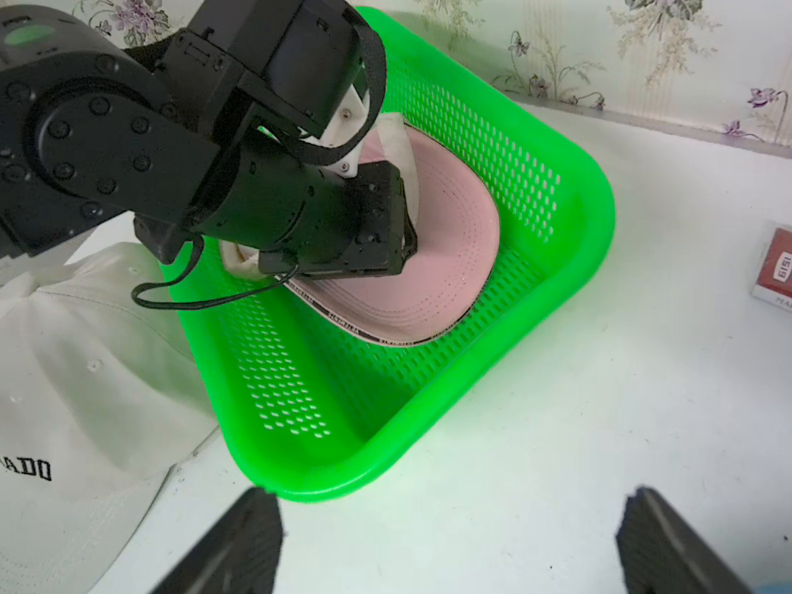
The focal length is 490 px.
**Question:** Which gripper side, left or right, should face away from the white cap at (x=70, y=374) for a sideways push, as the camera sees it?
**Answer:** right

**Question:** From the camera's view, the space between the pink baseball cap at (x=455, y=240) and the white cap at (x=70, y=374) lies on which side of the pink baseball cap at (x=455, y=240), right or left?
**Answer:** left

